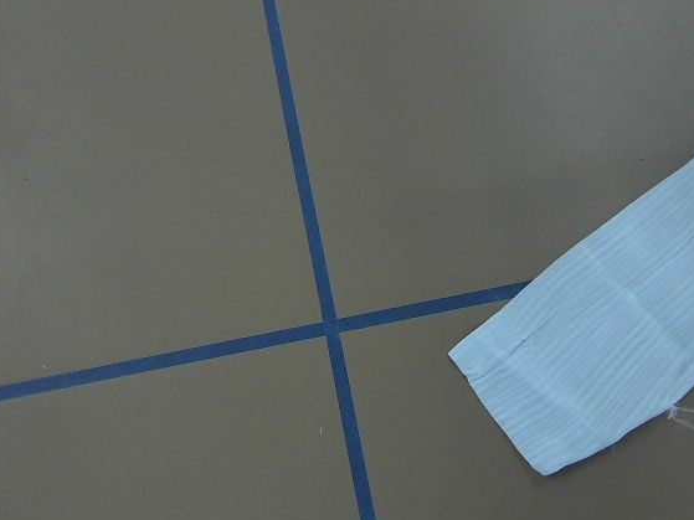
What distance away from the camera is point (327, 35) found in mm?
475

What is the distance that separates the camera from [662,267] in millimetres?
417

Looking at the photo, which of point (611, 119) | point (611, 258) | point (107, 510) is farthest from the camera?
point (611, 119)

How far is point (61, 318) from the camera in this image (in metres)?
0.42

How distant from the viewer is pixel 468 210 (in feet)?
1.42

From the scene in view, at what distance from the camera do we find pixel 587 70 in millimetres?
462

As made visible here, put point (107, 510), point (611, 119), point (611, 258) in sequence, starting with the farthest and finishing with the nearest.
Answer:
point (611, 119), point (611, 258), point (107, 510)

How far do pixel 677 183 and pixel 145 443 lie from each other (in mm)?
430

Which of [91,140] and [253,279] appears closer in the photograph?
[253,279]

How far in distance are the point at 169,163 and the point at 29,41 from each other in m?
0.17

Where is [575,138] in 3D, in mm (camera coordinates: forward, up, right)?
(447, 94, 177)

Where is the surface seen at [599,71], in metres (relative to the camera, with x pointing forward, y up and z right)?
(0.462, 0.151, 0.202)

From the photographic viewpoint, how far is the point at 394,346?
0.41 m

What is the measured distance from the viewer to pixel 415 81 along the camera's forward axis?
0.46m

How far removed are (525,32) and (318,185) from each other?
0.704 ft

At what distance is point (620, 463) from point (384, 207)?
0.24 m

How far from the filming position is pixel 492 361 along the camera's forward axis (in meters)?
0.40

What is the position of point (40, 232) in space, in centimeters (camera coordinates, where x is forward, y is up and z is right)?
(43.4, 2.0, -23.0)

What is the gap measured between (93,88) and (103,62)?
2.4cm

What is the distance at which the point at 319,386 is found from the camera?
401 mm

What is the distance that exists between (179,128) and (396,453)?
0.964ft

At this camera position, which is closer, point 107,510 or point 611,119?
point 107,510

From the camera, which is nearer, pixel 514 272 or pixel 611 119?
pixel 514 272
